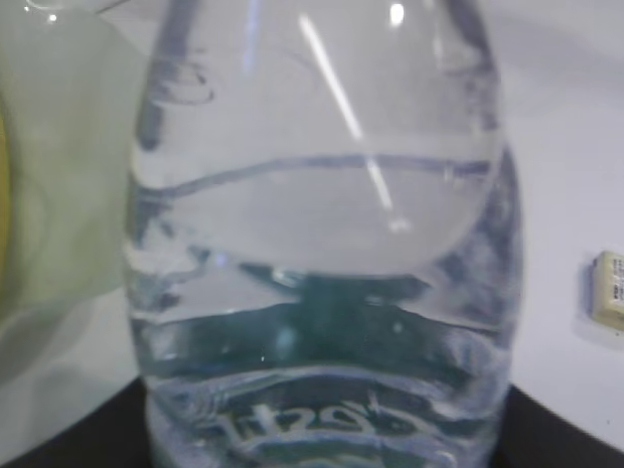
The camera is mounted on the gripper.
Operator: How far away does the point at (611, 289) sit from the point where this was shot? A rough figure will do.
Robot: 8 inches.
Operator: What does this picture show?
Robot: It shows a close-up of a clear, transparent container over a pale surface, with a pale green translucent item and a small beige block nearby.
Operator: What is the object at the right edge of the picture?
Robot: It is a small beige block with dark markings on it.
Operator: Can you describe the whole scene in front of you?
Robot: A clear, see-through container, possibly a bottle, fills the middle of my view, with dark shapes that look like my gripper on either side of its lower end. Behind it is a pale, whitish surface. A pale green translucent item with a yellow edge is on the left, and a small beige block is on the right.
